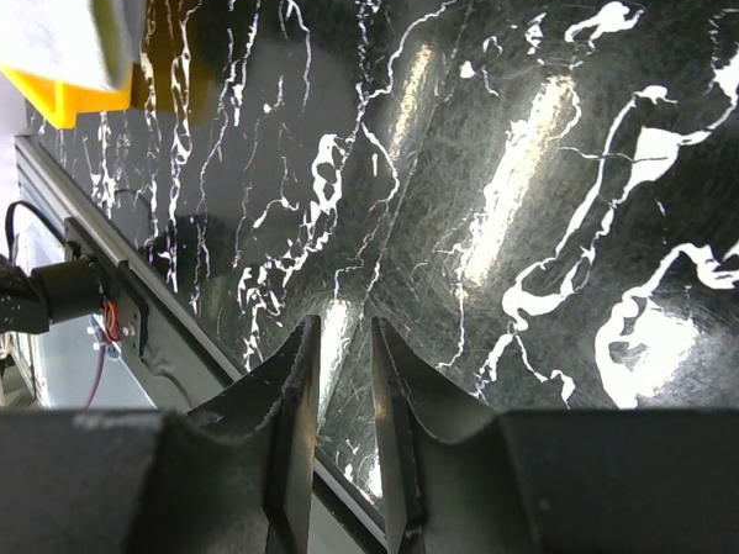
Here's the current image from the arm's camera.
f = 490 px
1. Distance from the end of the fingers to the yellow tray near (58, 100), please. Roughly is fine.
34 centimeters.
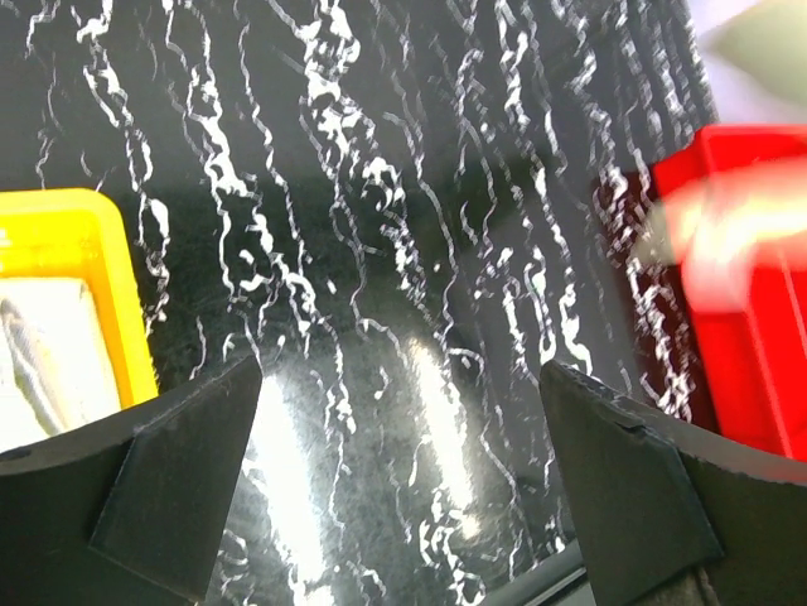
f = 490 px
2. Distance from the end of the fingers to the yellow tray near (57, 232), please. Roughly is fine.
26 centimeters.
